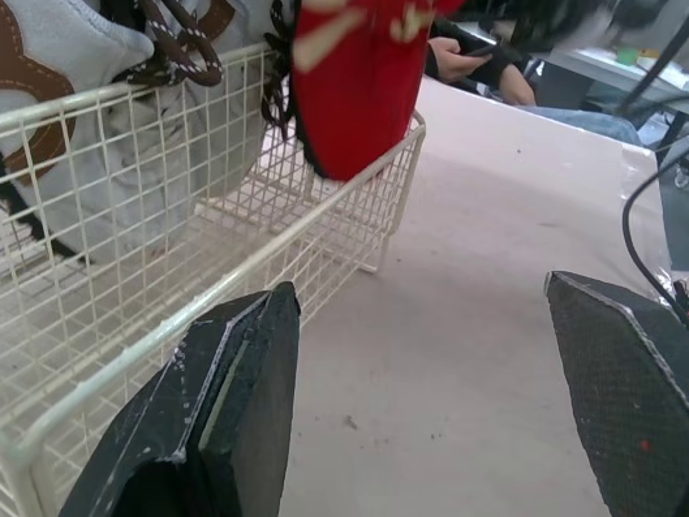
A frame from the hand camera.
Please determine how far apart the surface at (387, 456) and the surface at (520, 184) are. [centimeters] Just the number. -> 35.7
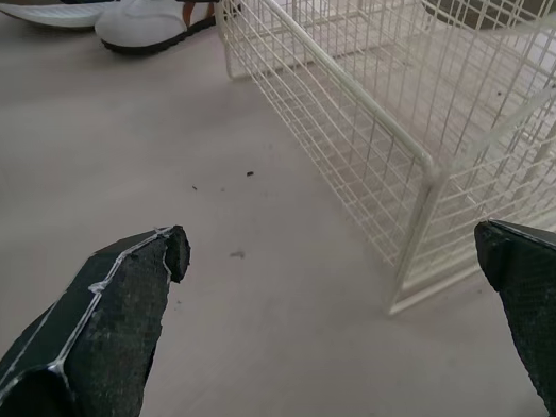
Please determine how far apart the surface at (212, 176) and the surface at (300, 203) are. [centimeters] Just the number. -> 6.4
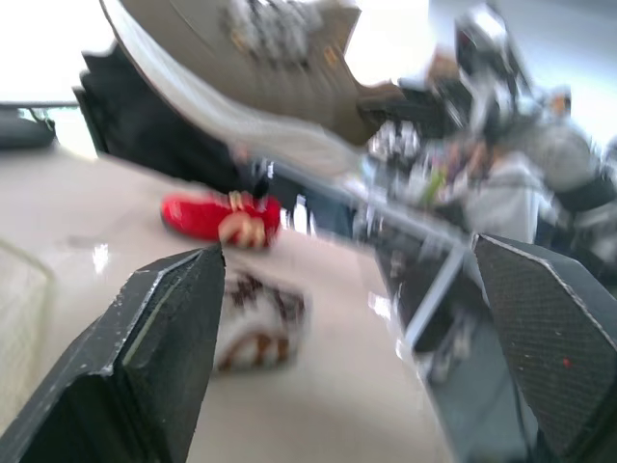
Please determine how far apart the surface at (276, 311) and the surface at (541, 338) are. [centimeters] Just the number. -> 26.8
